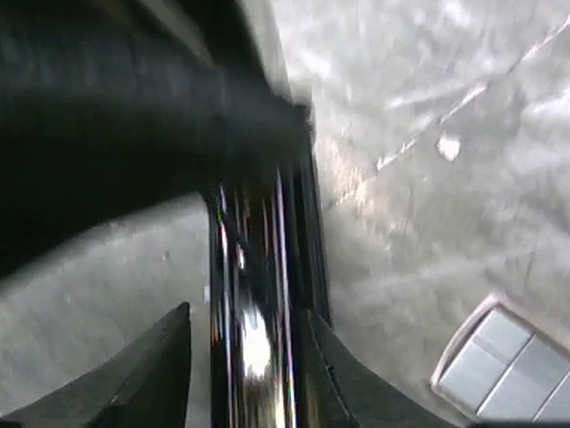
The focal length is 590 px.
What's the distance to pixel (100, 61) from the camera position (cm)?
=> 4.8 centimetres from the camera.
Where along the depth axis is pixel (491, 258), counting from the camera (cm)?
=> 17.3 centimetres from the camera.
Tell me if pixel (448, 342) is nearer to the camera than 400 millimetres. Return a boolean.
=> True
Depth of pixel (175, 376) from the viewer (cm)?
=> Looks like 12.9 centimetres.
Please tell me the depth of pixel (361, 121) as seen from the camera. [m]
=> 0.186 metres, roughly.
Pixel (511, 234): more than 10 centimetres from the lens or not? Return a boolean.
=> True
